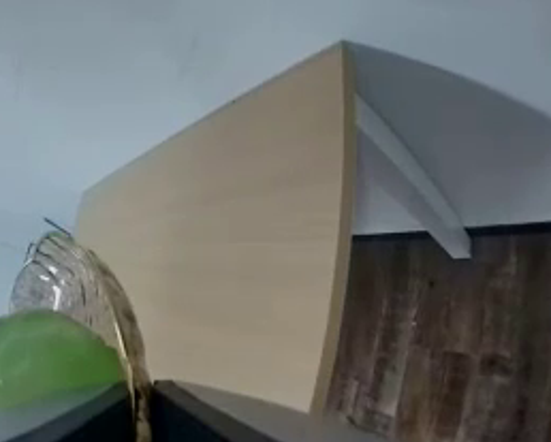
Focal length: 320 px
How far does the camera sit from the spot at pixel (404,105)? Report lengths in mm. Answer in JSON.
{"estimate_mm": 460}
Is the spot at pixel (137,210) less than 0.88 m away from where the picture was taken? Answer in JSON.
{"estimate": true}
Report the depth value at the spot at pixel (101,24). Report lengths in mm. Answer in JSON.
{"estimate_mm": 330}
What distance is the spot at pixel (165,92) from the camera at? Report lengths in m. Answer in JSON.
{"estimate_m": 0.467}
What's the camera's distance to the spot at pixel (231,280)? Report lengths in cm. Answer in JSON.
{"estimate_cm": 37.1}
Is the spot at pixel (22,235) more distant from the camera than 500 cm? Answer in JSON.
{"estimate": false}
